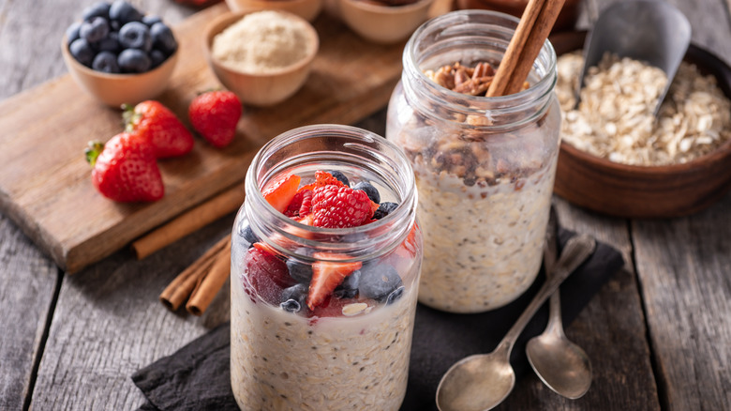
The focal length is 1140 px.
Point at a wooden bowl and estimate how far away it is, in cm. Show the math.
Position in the image: (120, 82)
Edges: (71, 76), (166, 84)
Span in pixels = sqrt((166 - 71)^2 + (84 - 76)^2) = 95 px
Real span: about 5.3 cm
Distance = focal length * real span / span in pixels = 1140 * 5.3 / 95 = 63.6 cm
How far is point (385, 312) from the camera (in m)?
0.458
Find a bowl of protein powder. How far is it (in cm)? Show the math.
Position in the image: (261, 53)
Edges: (205, 48), (313, 58)
Span in pixels = sqrt((313 - 205)^2 + (58 - 48)^2) = 108 px
Real span: about 6.1 cm
Distance = focal length * real span / span in pixels = 1140 * 6.1 / 108 = 64.4 cm
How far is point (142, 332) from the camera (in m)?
0.551
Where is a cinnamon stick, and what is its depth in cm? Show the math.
Position in the image: (190, 221)
Edges: (135, 251), (243, 191)
Span in pixels = sqrt((243 - 135)^2 + (251 - 191)^2) = 124 px
Real span: about 6.5 cm
Distance = focal length * real span / span in pixels = 1140 * 6.5 / 124 = 59.8 cm
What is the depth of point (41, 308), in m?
0.558
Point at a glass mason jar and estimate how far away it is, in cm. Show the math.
Position in the image: (476, 162)
Edges: (465, 10), (487, 309)
Span in pixels = sqrt((487 - 465)^2 + (309 - 10)^2) = 300 px
Real span: about 13.6 cm
Distance = focal length * real span / span in pixels = 1140 * 13.6 / 300 = 51.7 cm
